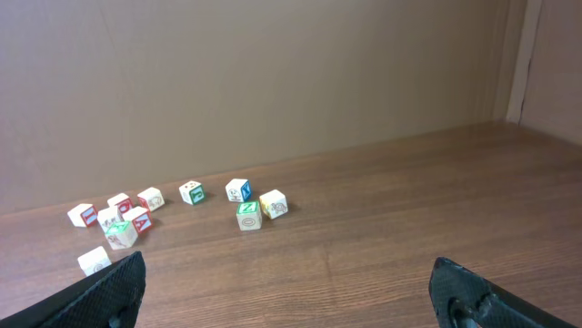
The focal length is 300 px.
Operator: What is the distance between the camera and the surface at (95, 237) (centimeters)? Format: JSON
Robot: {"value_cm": 49}
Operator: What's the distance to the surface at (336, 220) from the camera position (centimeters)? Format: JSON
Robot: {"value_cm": 43}
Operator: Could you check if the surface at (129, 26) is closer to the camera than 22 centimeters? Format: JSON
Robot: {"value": false}
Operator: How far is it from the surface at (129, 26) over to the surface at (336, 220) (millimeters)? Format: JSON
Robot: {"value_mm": 477}
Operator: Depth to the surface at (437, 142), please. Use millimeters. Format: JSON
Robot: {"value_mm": 604}
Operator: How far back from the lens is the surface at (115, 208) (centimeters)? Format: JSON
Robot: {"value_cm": 50}
